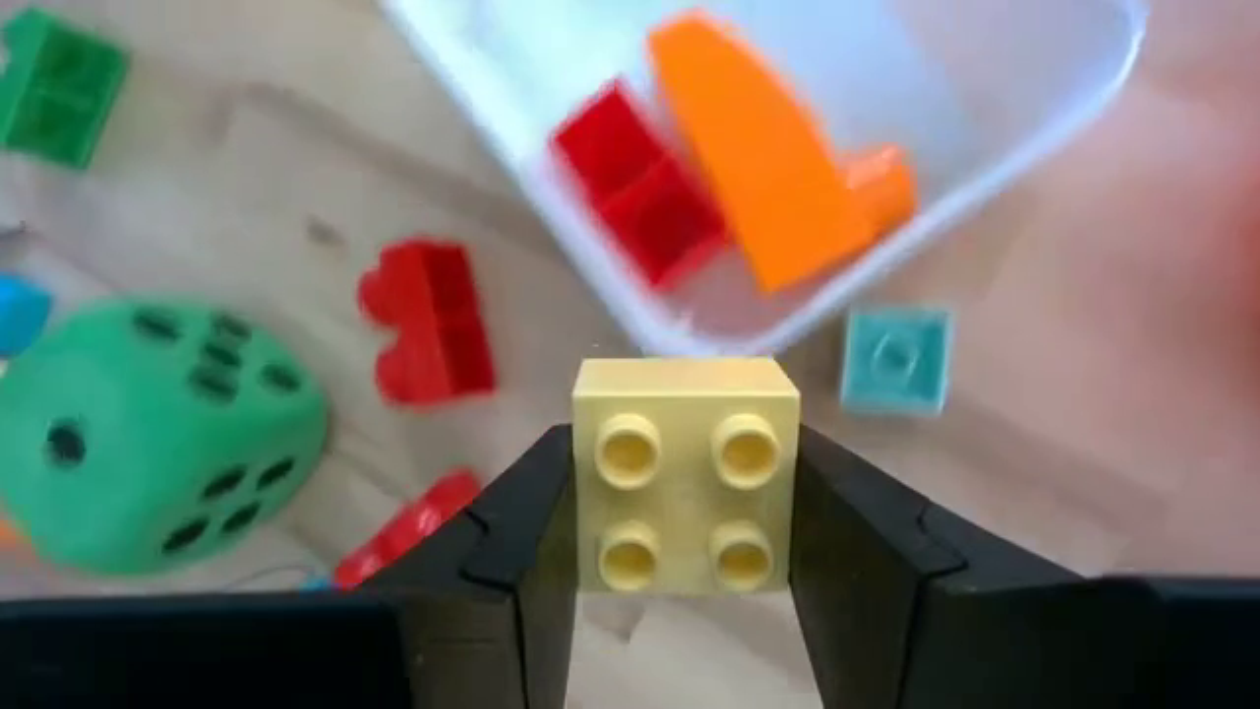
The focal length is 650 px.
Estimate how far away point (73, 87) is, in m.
0.292
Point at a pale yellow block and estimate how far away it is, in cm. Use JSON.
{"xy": [684, 422], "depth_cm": 8.9}
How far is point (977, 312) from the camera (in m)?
0.224
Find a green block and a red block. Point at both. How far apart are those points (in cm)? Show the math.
Green block: pixel (164, 406), depth ≈ 20.9 cm
Red block: pixel (418, 292), depth ≈ 23.6 cm
Gap across the image ≈ 8.5 cm
Depth gap = 23.6 − 20.9 = 2.7 cm
Distance = √(gap across the image² + depth gap²) = √(8.5² + 2.7²) = 8.9 cm
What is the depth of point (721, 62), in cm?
20.7
